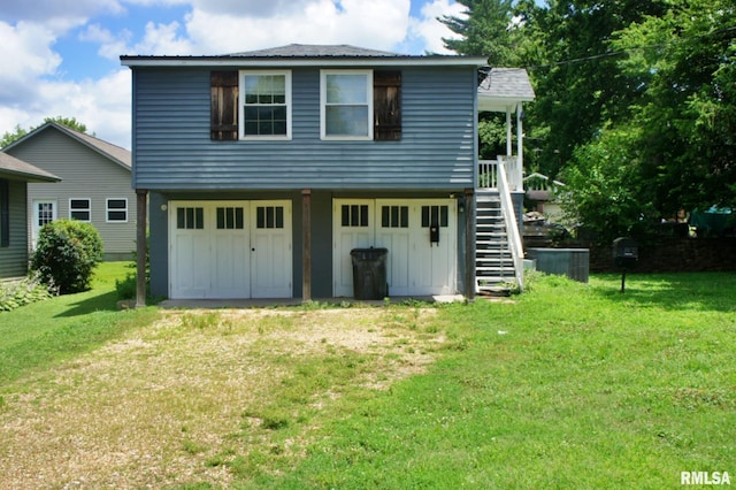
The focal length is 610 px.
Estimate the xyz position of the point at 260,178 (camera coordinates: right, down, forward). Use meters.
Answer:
(-2.07, -1.27, 11.82)

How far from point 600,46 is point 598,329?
19.5 metres

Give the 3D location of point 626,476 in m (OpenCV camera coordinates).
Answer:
(1.57, 1.40, 3.72)

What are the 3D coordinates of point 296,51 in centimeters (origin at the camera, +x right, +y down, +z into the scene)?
(-151, -408, 1291)

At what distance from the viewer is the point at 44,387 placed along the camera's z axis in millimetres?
6371

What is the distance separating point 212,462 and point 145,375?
9.31 ft

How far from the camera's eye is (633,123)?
19641mm

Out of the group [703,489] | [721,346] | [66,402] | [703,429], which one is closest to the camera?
[703,489]

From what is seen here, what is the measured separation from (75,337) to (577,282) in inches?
415

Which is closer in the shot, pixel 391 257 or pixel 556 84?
pixel 391 257

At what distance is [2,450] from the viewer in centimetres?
464

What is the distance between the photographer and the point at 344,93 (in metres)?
12.0

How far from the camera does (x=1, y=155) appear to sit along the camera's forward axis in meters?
16.8

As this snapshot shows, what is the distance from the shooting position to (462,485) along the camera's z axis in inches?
146

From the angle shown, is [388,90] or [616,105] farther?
[616,105]

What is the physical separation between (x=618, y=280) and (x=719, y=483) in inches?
514

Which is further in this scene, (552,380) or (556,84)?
(556,84)

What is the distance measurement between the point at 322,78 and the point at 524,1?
19220 mm

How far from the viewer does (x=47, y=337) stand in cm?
912

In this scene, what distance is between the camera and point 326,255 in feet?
43.5

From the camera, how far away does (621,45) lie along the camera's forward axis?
760 inches

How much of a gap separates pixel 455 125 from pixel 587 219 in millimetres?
7888

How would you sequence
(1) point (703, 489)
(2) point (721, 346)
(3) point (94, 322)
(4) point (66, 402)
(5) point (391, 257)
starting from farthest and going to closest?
1. (5) point (391, 257)
2. (3) point (94, 322)
3. (2) point (721, 346)
4. (4) point (66, 402)
5. (1) point (703, 489)
